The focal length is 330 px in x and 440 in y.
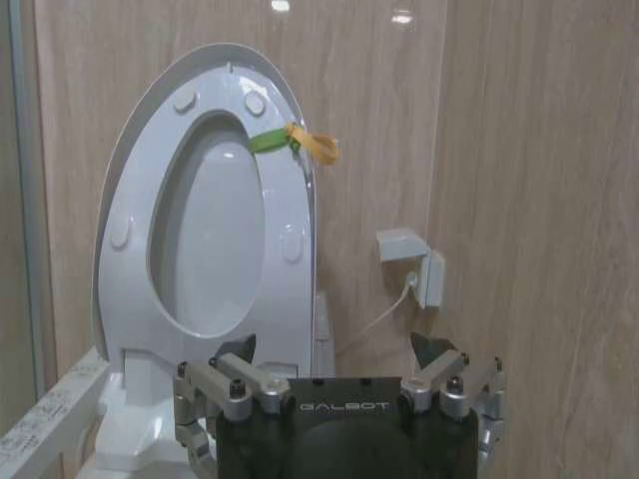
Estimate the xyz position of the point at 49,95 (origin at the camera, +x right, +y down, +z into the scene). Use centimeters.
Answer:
(-75.8, -31.0, 87.5)

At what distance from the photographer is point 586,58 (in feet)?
1.318

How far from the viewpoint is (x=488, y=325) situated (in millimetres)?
599

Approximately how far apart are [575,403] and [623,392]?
6.7cm

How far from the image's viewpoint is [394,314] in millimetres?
899

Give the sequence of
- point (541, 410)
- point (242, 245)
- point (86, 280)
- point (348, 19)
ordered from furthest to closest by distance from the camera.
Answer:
point (86, 280), point (348, 19), point (242, 245), point (541, 410)

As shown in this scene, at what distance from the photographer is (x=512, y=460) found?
1.646ft

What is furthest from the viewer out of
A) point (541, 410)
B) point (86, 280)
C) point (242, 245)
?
point (86, 280)

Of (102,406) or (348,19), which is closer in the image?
(102,406)

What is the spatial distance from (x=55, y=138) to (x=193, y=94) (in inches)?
23.19

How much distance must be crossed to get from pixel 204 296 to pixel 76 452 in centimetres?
29.6

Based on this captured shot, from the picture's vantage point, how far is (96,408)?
0.595m

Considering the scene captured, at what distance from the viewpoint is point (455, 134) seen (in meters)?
0.810

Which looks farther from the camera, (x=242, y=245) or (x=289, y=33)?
(x=289, y=33)

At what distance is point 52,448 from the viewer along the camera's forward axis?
20.16 inches

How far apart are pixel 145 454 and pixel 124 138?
42.6 cm

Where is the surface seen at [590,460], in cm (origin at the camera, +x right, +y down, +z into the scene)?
(30.2, 18.3, 36.1)

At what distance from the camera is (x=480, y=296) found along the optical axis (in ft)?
2.084

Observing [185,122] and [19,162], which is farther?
[19,162]

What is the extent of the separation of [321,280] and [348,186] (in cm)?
21.1

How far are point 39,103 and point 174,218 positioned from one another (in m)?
0.640

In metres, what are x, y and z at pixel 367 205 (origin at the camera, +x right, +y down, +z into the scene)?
(0.119, -0.082, 0.875)

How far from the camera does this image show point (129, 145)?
58.1 cm
